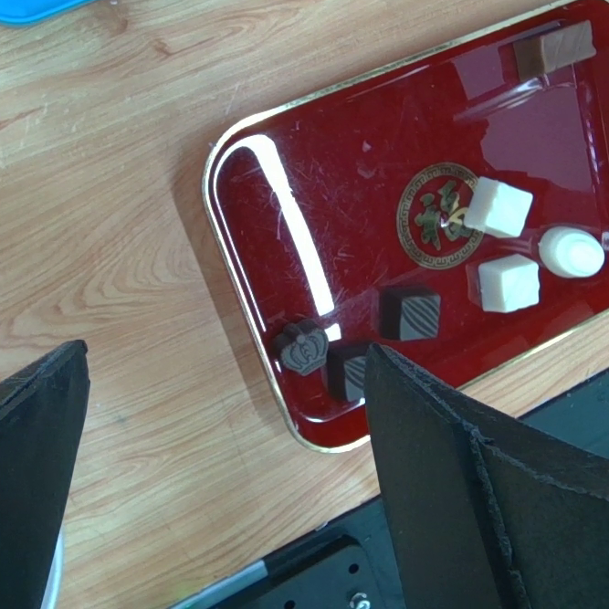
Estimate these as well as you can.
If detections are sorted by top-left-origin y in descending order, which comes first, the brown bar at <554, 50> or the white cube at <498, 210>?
the white cube
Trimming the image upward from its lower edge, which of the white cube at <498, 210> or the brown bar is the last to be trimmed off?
the brown bar
